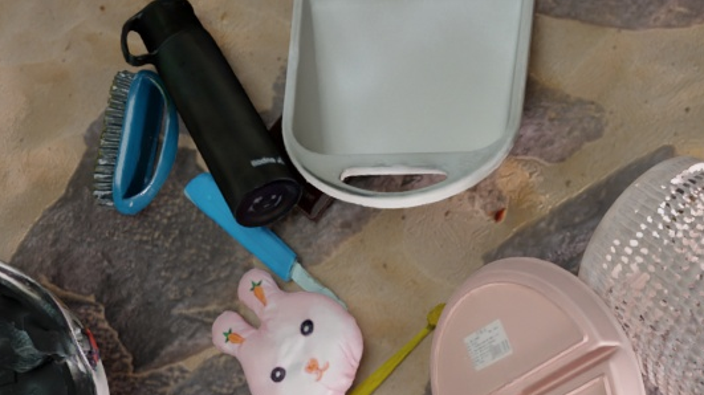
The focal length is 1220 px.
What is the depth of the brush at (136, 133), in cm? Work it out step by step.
Opposite edges: (152, 70), (125, 214)
Real size parallel to the image plane ≈ 14.3 cm
Apparent size = √((152 - 125)² + (214 - 70)²) = 147 px
Depth = focal length · real size / apparent size = 1220 · 14.3 / 147 = 118.7 cm
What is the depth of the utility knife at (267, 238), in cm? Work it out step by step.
Opposite edges: (197, 175), (338, 302)
Real size parallel to the image plane ≈ 18.0 cm
Apparent size = √((338 - 197)² + (302 - 175)²) = 190 px
Depth = focal length · real size / apparent size = 1220 · 18.0 / 190 = 115.6 cm
